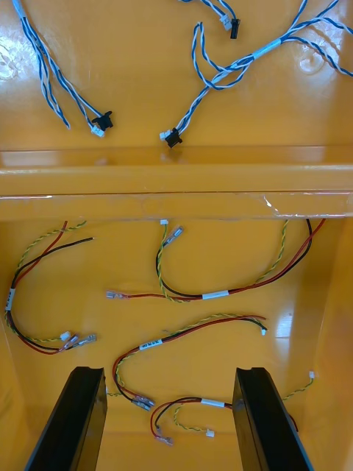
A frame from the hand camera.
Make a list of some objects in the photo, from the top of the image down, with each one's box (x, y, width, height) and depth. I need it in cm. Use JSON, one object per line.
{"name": "blue white wire harness", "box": [160, 0, 193, 148], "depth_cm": 20.4}
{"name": "blue white wire harness", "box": [13, 0, 100, 138], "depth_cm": 20.5}
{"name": "blue white wire harness", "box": [179, 0, 60, 31], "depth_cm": 18.1}
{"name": "red black wire harness", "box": [107, 219, 219, 83], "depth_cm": 24.1}
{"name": "red black wire harness", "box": [5, 221, 88, 134], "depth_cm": 25.0}
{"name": "red black wire harness", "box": [112, 314, 155, 97], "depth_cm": 30.2}
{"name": "red black wire harness", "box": [150, 397, 149, 48], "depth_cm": 31.0}

